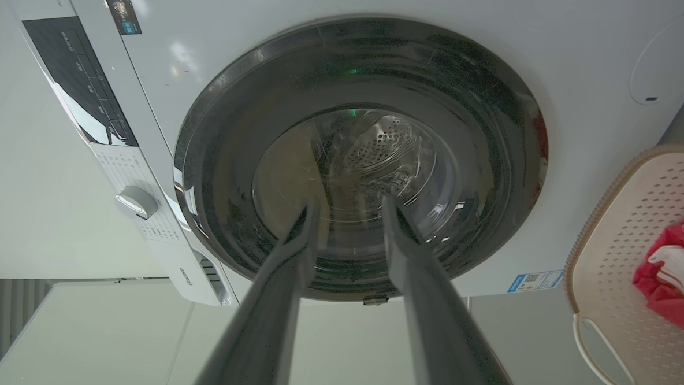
Depth of the spot at [502, 206] from the viewer? (Unit: m) Digits only. 0.412
I want the one farther from the camera, the spot at [289, 207] or the spot at [552, 247]. spot at [552, 247]
For the spot at [222, 164] and the basket at [615, 237], whose distance to the camera is larger? basket at [615, 237]
hey which is further back, the spot at [121, 130] or the spot at [353, 239] spot at [353, 239]
In this picture, how far from the camera is the spot at [575, 81]? (Unit: m) Digits only. 0.339
